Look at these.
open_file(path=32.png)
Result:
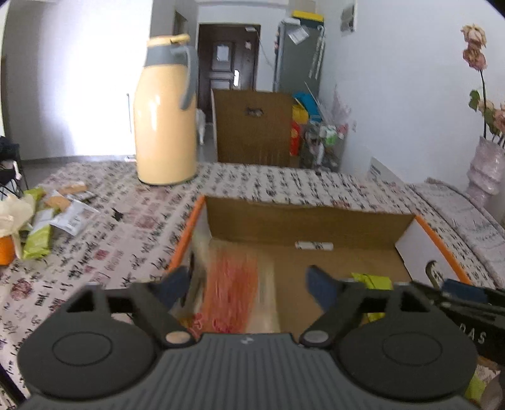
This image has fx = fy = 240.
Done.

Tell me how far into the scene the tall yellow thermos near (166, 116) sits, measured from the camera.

approximately 40.2 centimetres

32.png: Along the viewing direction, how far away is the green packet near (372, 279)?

approximately 24.8 centimetres

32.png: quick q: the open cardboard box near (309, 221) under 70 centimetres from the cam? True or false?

true

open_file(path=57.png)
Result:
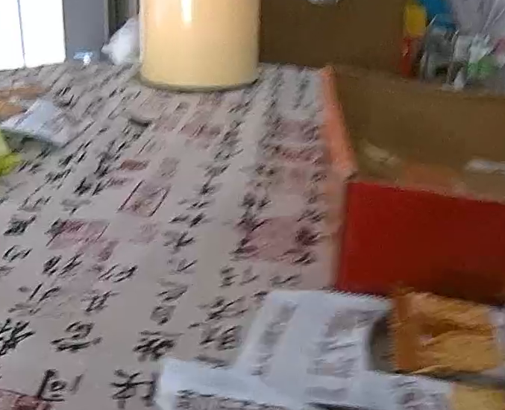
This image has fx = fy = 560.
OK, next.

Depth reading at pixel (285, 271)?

approximately 29.9 centimetres

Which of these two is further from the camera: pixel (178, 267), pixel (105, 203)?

pixel (105, 203)

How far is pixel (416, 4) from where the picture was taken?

approximately 257.4 centimetres

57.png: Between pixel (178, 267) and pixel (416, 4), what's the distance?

approximately 264.7 centimetres

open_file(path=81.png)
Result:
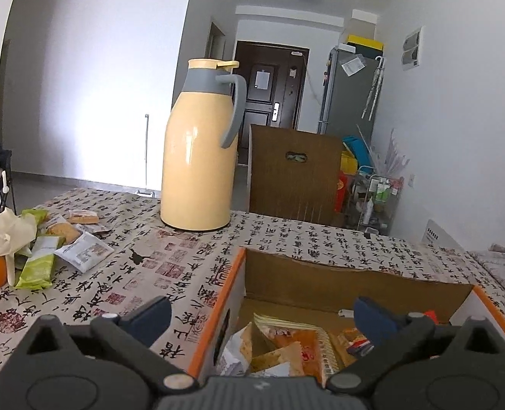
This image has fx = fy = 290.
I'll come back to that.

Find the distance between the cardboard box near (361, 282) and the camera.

approximately 31.6 centimetres

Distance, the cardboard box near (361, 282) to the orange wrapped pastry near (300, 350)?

approximately 13.8 centimetres

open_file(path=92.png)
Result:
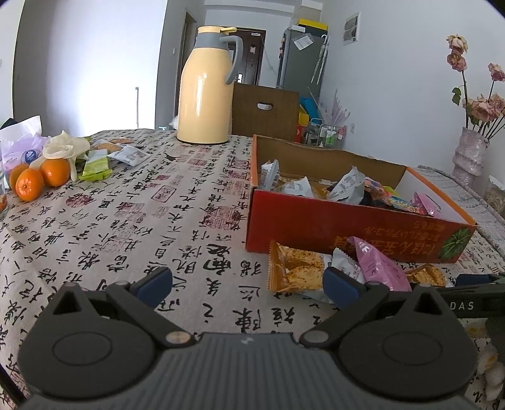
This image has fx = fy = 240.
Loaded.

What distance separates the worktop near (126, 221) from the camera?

approximately 24.9 centimetres

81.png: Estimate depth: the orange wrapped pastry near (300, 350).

approximately 21.7 centimetres

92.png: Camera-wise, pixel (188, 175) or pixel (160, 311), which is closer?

pixel (160, 311)

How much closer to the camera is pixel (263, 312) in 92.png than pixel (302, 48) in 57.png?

105.0 centimetres

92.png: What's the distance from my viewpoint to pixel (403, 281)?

approximately 16.3 centimetres

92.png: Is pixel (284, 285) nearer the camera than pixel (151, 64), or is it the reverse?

pixel (284, 285)

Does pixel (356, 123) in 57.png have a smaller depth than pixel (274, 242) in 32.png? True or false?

false

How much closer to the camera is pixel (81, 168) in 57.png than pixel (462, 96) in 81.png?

72.2 centimetres

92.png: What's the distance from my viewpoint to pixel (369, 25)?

approximately 133.5 centimetres

